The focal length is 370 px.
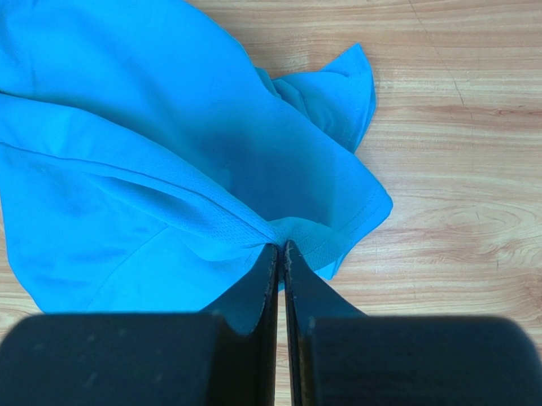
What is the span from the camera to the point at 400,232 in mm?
276

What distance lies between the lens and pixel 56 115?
0.26m

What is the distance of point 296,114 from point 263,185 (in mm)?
52

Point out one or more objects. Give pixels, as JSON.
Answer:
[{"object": "shirt", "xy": [141, 151]}]

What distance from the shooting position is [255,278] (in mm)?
102

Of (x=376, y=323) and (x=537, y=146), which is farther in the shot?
(x=537, y=146)

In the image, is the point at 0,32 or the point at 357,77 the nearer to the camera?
the point at 357,77

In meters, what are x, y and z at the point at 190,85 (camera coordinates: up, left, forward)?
(0.083, 0.056, 0.259)

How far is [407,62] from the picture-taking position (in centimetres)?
26.3

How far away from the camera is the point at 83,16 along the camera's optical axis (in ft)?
0.88

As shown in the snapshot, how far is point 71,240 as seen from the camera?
296 millimetres

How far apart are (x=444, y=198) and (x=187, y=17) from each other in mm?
227

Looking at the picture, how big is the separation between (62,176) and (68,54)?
0.09 m

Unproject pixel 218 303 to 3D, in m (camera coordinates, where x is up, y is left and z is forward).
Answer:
(-0.024, 0.012, 0.087)

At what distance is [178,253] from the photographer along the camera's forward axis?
282 mm

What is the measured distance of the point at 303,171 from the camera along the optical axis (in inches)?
9.46

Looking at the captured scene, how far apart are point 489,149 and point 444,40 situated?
3.40 inches

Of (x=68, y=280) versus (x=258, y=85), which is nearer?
(x=258, y=85)
